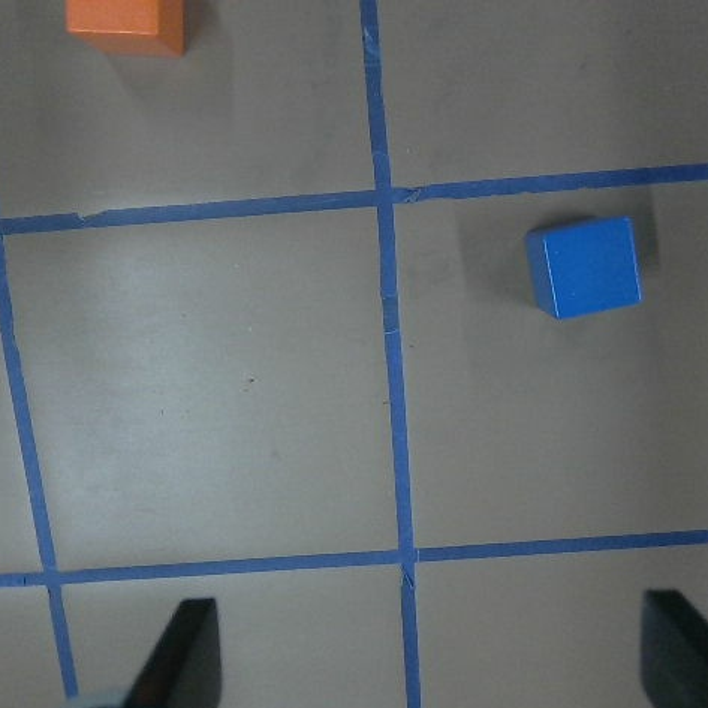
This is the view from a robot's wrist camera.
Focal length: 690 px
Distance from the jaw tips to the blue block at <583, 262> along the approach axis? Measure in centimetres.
About 23.6 cm
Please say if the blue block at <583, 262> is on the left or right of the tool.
Right
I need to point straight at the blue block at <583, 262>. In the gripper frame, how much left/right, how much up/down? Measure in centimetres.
Right 10.4 cm / up 9.1 cm
